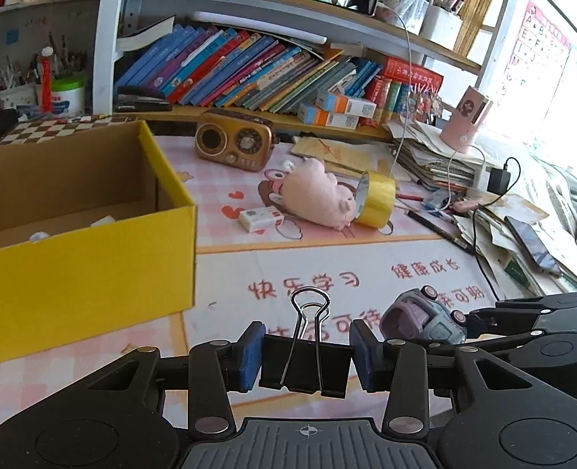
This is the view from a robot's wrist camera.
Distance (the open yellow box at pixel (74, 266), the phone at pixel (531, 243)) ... 25.9 in
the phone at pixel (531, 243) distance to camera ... 19.0 in
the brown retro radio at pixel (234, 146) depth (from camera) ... 21.7 in
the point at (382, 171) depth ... 27.4 in
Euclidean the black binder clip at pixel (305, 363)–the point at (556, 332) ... 5.6 in
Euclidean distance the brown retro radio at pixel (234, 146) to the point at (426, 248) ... 14.3 in
